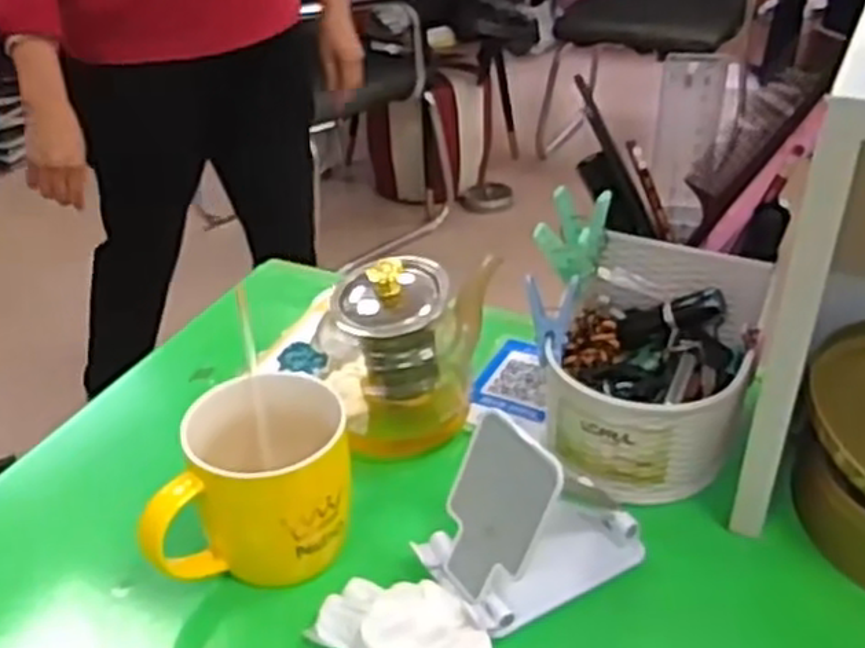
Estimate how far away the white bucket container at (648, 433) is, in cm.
56.1
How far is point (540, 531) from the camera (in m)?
0.457
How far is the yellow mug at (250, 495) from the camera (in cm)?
51.2
